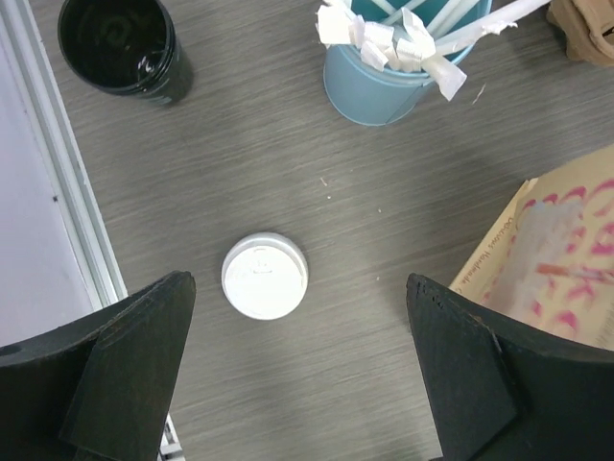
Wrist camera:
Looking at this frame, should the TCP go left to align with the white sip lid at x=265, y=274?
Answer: Yes.
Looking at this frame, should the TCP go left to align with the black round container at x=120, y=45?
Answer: Yes.
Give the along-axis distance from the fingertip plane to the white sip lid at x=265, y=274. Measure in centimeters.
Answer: 13.0 centimeters.
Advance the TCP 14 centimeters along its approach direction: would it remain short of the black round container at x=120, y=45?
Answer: Yes.
